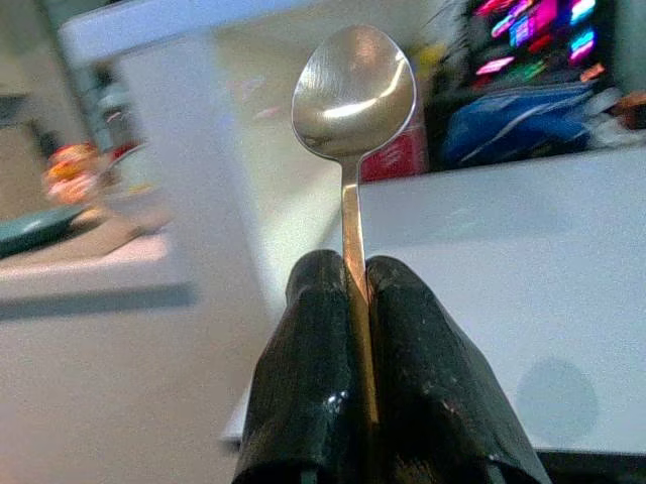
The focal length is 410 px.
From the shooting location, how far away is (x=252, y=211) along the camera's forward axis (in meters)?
0.42

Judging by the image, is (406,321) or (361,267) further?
(361,267)

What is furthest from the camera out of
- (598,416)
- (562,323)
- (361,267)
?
(562,323)

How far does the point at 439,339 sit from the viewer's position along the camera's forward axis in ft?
0.21

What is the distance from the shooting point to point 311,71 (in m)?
0.13

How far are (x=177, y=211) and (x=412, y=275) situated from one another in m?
0.38

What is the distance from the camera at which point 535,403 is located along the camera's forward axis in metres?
0.26

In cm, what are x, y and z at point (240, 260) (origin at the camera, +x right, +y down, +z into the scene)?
(-8.5, 2.4, 42.3)

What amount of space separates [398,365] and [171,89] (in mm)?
379

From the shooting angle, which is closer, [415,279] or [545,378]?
[415,279]

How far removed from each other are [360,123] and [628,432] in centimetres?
23.5

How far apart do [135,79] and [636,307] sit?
0.47 meters

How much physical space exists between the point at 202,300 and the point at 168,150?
169 mm

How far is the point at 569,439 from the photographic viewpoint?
22.9 centimetres

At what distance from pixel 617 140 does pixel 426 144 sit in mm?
377

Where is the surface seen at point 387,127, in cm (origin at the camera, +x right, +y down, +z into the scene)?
(2.0, -3.4, 12.5)

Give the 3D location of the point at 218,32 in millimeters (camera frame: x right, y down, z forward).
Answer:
(-94, -184, 365)

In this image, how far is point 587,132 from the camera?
0.84 m

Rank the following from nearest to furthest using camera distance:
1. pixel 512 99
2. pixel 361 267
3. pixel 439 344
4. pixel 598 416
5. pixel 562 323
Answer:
pixel 439 344 → pixel 361 267 → pixel 598 416 → pixel 562 323 → pixel 512 99

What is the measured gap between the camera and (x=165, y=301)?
0.47m

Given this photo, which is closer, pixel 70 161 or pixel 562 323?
pixel 562 323

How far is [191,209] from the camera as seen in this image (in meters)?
0.41

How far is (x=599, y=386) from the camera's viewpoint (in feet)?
0.85
